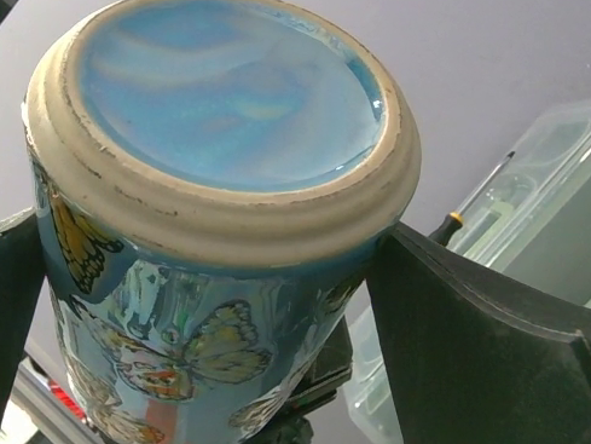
[request] the mug less than 0.03 m from the end effector fingertips
[reply] no
